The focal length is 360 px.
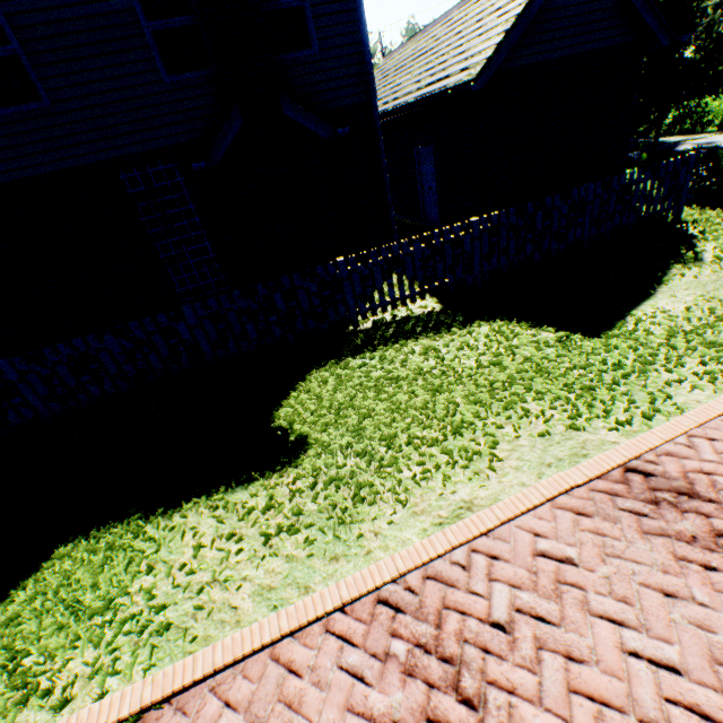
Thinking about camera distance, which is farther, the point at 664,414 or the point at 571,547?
the point at 664,414

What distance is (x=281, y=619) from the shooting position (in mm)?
2811

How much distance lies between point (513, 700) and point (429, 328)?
5.03 metres

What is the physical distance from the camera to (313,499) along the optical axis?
372cm

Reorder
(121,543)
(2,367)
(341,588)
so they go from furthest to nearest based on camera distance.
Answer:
(2,367) → (121,543) → (341,588)

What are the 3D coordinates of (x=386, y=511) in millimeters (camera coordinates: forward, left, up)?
(3549, -250, -1469)

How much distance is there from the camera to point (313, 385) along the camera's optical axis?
5336mm

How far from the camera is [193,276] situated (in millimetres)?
8383

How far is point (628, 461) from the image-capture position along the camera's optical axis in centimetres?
355

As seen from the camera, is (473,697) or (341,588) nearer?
(473,697)

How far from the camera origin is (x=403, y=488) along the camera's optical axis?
12.0 ft

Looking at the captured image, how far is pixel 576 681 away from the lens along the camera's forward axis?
7.42 ft

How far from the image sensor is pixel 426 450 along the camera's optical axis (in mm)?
4102

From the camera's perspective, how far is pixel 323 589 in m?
2.96

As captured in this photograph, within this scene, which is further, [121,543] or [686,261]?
[686,261]

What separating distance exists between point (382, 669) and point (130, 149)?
9.01m

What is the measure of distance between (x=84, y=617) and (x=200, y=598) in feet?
3.25

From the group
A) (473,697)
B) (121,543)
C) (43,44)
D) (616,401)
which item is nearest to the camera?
(473,697)

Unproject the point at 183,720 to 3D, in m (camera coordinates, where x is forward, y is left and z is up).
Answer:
(2.45, 1.21, -2.43)

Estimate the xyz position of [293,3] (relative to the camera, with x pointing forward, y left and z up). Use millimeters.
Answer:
(6855, 1296, 6780)

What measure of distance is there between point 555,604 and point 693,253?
26.7ft

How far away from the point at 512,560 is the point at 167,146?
29.1 ft

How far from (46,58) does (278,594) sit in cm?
909
